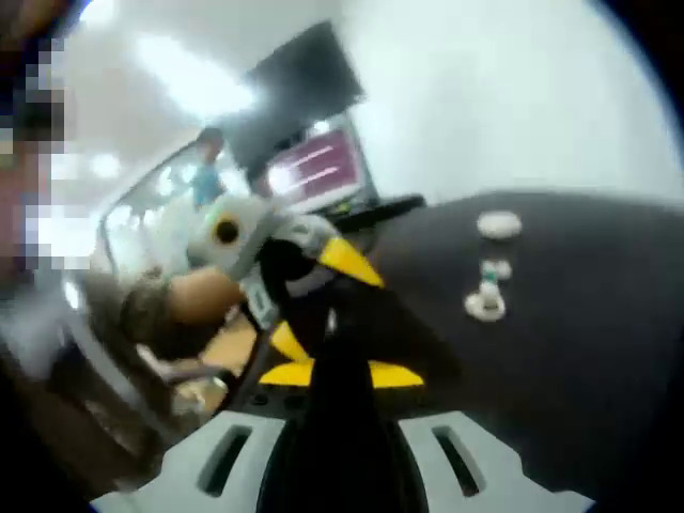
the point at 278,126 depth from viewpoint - 70 cm
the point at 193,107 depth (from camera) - 210 cm
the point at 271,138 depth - 74 cm
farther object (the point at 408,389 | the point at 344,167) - the point at 344,167
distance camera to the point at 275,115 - 68 cm
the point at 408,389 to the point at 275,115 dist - 88 cm
